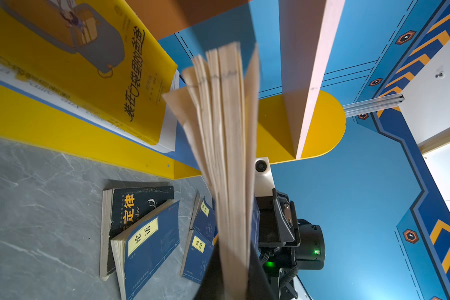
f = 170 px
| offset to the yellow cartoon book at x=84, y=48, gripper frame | Left 14.9 cm, then up 9.5 cm, then forward 13.4 cm. |
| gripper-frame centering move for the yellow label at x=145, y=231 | Left 19.9 cm, then down 24.8 cm. |
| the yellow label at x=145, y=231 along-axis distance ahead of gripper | 20.5 cm. |
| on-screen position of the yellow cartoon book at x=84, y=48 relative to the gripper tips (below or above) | Above. |
